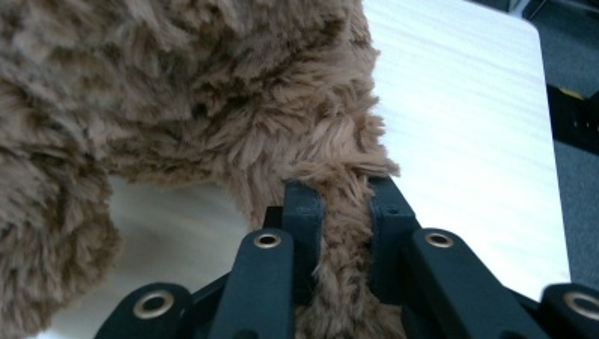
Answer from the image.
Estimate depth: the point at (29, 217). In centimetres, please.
8.5 centimetres
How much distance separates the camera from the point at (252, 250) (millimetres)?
67 millimetres
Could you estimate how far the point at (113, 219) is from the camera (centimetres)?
20.5 centimetres
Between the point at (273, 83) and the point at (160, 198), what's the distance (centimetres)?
15.1 centimetres
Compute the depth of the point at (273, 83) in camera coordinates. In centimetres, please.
9.9 centimetres
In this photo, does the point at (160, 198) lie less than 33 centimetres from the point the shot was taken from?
Yes
